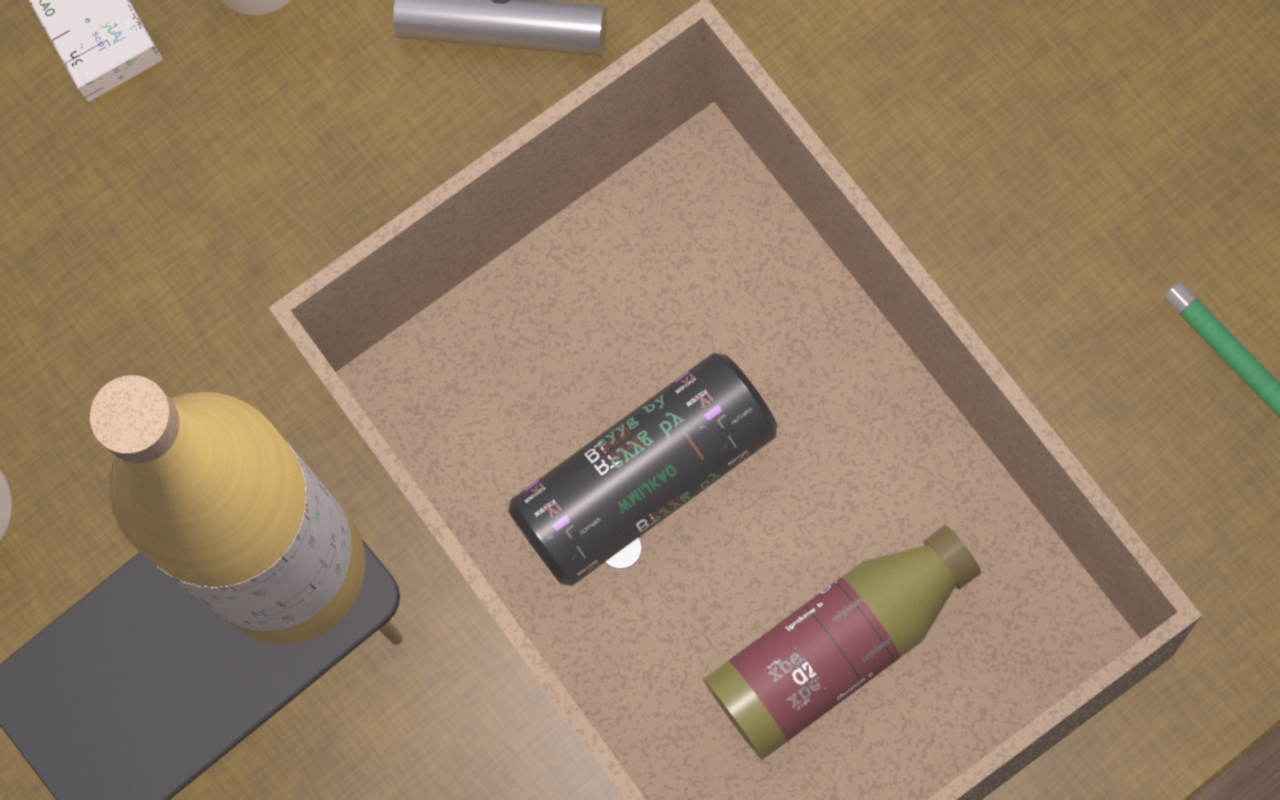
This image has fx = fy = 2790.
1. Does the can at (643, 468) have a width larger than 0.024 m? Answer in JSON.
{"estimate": true}
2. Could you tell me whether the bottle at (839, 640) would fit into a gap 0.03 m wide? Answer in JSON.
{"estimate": false}
